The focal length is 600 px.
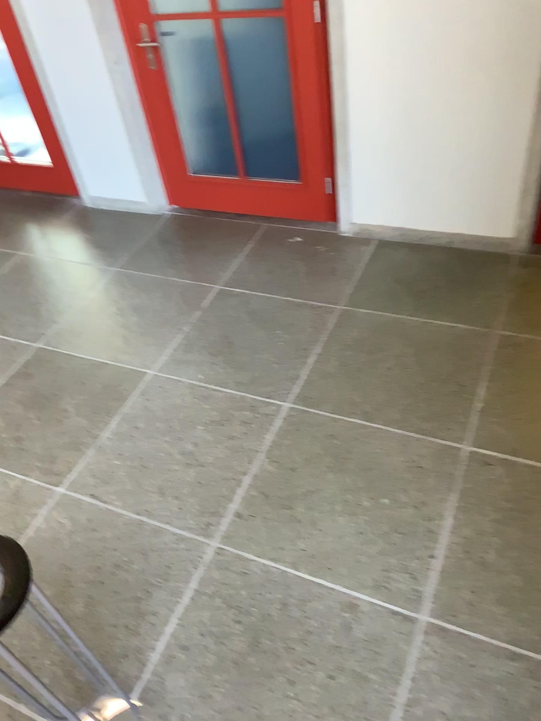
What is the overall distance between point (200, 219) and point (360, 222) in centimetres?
104

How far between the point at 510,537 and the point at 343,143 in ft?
6.72

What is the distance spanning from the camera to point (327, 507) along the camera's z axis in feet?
7.02

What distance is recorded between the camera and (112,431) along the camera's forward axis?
2.54 metres

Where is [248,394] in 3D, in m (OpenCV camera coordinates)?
(-0.09, 0.18, 2.60)

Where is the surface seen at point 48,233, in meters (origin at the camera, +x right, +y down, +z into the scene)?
(-1.45, -0.78, 3.91)

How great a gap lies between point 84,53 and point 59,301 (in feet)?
4.54

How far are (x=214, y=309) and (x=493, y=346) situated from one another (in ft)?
4.43

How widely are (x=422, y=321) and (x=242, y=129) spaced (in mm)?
1499

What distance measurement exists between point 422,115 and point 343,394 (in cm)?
139

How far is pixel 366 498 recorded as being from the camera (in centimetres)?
214

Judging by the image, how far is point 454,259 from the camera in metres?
3.10

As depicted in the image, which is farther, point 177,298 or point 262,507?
point 177,298

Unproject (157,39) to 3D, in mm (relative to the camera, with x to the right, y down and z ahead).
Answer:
(-600, -1688, 3221)

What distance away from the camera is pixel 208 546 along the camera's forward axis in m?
2.08

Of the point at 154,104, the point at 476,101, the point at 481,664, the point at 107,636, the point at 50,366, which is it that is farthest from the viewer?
the point at 154,104

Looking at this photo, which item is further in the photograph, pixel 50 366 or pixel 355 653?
pixel 50 366

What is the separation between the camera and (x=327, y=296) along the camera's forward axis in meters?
3.03

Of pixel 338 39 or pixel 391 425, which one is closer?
pixel 391 425

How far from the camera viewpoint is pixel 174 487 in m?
2.29

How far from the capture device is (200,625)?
188 cm

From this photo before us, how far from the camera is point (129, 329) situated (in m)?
3.04

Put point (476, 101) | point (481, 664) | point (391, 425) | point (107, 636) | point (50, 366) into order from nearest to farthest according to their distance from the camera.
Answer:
point (481, 664)
point (107, 636)
point (391, 425)
point (476, 101)
point (50, 366)
